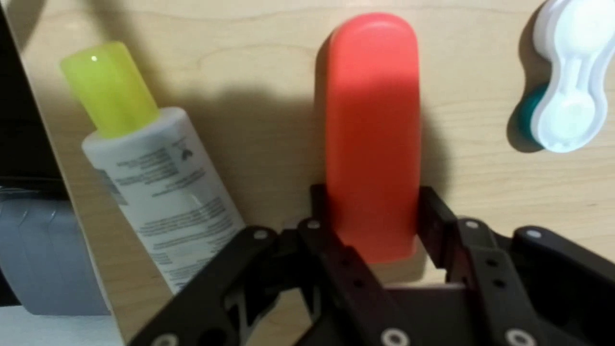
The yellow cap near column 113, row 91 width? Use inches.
0.9 in or so.
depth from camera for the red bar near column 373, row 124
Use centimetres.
That's 14.1 cm.
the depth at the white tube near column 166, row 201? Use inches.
It's 5.5 in away.
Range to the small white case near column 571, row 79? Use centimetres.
14.1 cm.
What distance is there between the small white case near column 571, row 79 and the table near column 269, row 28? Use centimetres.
The distance is about 12.2 cm.
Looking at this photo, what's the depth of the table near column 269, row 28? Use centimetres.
13.9 cm or so.
